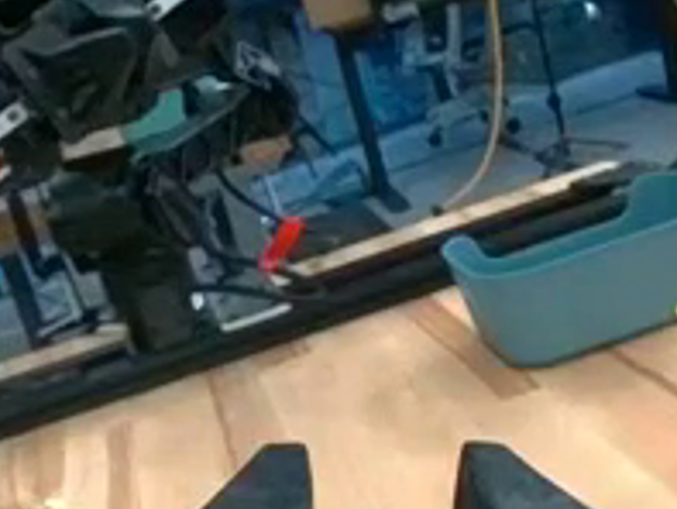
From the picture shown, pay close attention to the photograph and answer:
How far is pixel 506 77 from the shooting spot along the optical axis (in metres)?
4.049

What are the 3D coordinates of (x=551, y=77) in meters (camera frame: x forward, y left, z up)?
(4.015, -0.746, 0.618)

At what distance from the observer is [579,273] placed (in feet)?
1.954

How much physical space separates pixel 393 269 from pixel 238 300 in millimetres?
113

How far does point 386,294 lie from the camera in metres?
0.764

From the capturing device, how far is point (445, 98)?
397.7 centimetres

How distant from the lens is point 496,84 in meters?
3.901

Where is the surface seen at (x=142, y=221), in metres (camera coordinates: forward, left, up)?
(0.732, 0.129, 0.021)

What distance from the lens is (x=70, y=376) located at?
0.749 meters

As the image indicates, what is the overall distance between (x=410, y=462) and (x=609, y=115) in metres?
3.866

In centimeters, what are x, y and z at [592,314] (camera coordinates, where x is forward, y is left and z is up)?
(60.2, -13.5, -3.3)

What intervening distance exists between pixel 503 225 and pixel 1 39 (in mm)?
400

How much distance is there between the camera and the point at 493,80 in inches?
153.37

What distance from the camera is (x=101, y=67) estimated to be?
0.587m

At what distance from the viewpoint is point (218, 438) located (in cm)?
60.9

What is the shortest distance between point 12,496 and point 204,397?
12.7cm
